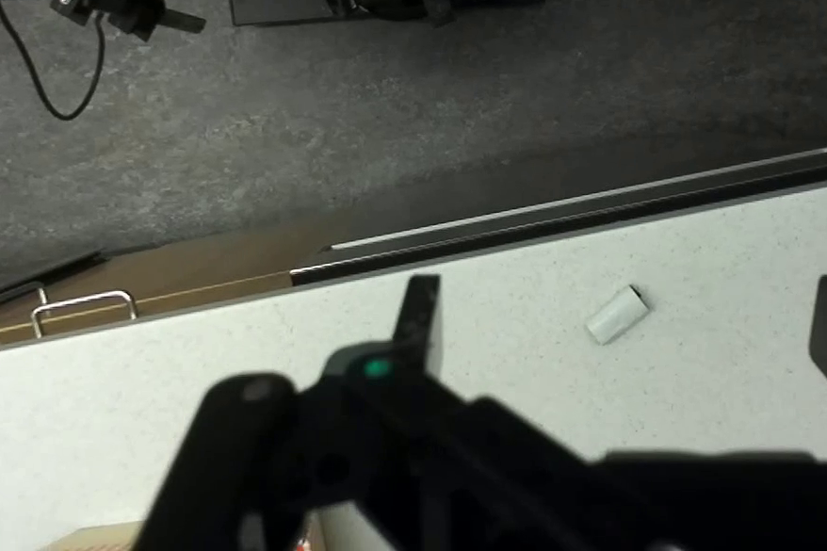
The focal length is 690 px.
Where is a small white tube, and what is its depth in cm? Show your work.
Position in the image: (624, 309)
Endpoints: (593, 336), (640, 297)
Apparent size = √((640 - 593)² + (336 - 297)²) = 61 px
Actual size ≈ 5.3 cm
Distance from the camera = focal length × actual size / apparent size = 690 × 5.3 / 61 = 60.0 cm
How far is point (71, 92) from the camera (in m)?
1.54
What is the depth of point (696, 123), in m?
1.52
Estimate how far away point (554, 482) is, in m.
0.08
